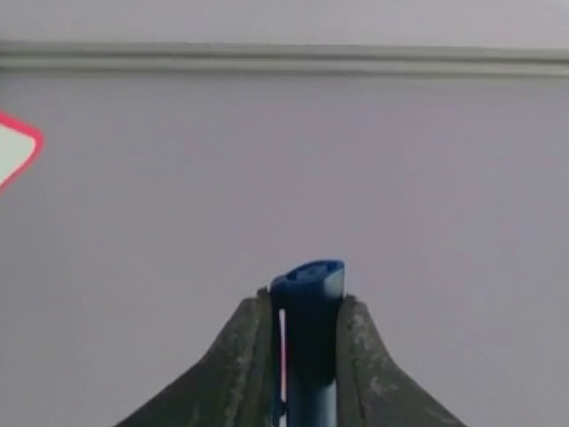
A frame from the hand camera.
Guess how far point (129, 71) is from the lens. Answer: approximately 0.928m
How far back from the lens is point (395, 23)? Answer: approximately 0.851m
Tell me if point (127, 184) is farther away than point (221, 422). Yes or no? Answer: yes
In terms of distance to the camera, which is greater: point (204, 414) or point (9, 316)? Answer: point (9, 316)
